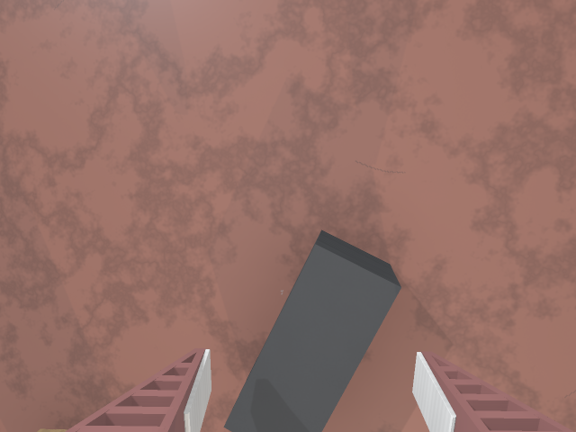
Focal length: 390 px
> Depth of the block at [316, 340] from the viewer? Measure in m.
That's 0.151m.
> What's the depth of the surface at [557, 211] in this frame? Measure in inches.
It's 6.6in away.
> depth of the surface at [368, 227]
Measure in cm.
Looks like 18.1cm.
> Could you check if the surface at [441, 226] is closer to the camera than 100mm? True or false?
false
